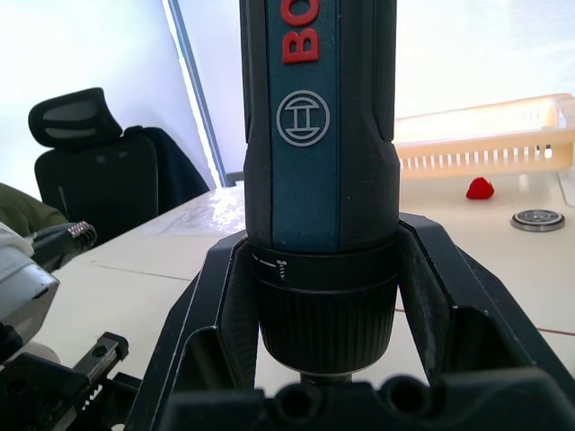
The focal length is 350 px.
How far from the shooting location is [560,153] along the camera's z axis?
38.5 centimetres

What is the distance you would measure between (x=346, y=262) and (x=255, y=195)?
0.03 metres

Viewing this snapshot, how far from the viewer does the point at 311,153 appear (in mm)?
75

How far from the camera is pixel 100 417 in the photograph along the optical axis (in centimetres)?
14.5

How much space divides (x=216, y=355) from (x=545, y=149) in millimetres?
459

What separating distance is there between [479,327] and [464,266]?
0.01m

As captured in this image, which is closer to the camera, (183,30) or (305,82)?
(305,82)

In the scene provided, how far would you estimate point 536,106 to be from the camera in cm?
53.7

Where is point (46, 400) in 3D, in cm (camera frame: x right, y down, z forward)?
(-8.7, 6.8, 12.6)

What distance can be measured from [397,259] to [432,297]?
19 mm

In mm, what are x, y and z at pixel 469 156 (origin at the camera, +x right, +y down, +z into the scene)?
(238, -74, 458)

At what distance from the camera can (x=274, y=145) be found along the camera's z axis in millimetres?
77

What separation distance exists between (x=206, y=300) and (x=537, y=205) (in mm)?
460

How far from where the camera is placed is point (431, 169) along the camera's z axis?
0.50m

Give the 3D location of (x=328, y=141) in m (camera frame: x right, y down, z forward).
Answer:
(0.009, -0.015, 0.074)

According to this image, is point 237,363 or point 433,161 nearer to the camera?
point 237,363

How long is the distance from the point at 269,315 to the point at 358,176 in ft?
0.13

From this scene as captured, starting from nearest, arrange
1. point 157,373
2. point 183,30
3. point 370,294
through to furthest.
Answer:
point 157,373, point 370,294, point 183,30

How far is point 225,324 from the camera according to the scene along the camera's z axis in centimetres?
6.4

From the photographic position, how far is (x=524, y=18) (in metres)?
0.62

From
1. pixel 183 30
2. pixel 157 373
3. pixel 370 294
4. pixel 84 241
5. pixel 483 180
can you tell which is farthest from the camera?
pixel 183 30

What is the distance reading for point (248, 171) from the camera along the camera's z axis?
8.3 centimetres
